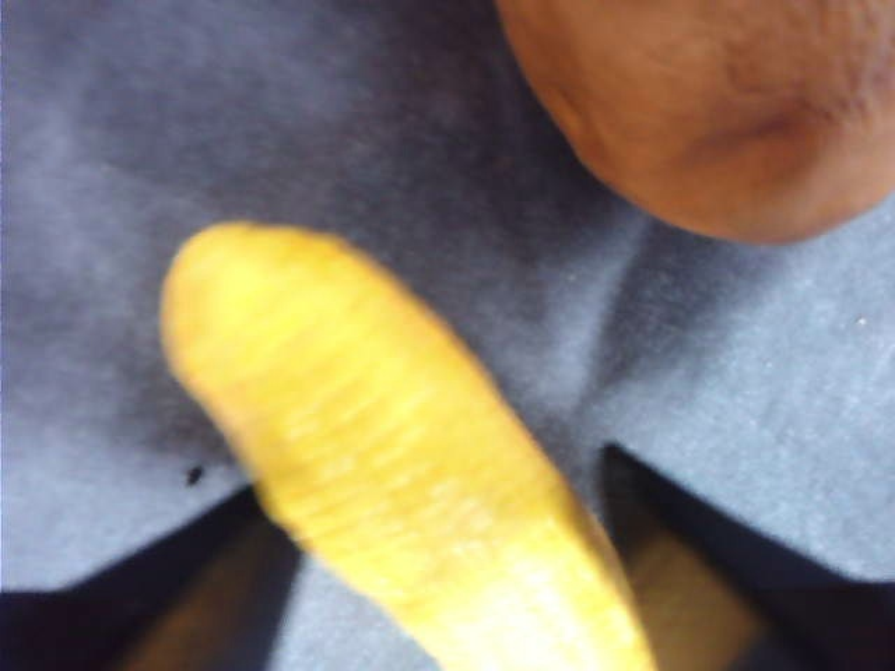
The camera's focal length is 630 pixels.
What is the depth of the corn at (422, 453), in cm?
11.0
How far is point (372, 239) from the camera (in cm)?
12.3
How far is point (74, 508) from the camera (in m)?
0.12
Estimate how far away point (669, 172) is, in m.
0.09
